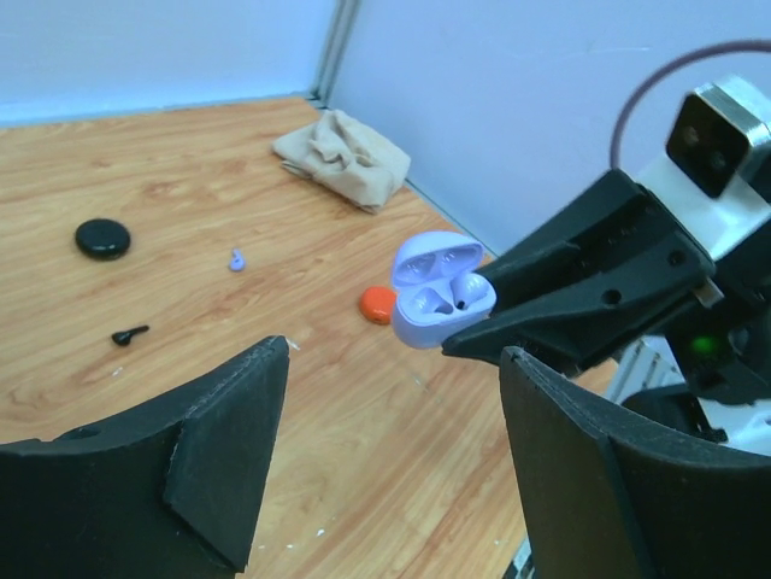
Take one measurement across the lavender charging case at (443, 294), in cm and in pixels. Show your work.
Actual size ≈ 4.9 cm
Endpoints: (443, 232), (443, 340)
Size in the image = 340 - 232 = 108 px
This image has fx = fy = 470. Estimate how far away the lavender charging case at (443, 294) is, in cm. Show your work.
Depth = focal length * actual size / size in the image = 470 * 4.9 / 108 = 21.3 cm
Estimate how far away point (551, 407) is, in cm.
9.9
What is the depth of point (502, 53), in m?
0.71
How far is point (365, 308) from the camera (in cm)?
54.6
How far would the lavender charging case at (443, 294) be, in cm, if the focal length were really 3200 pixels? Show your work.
Depth = focal length * actual size / size in the image = 3200 * 4.9 / 108 = 145.2 cm
